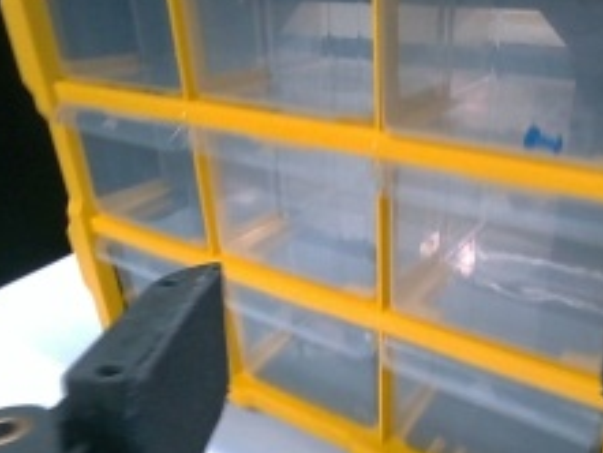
Depth to the surface at <410, 372>, please. Roughly is fine. Reply in plain English. -> 30 cm.
Depth to the surface at <386, 451>, please. Roughly is fine. Reply in plain English. -> 34 cm.
Depth to the surface at <244, 413>, please. Roughly is fine. Reply in plain English. -> 42 cm.
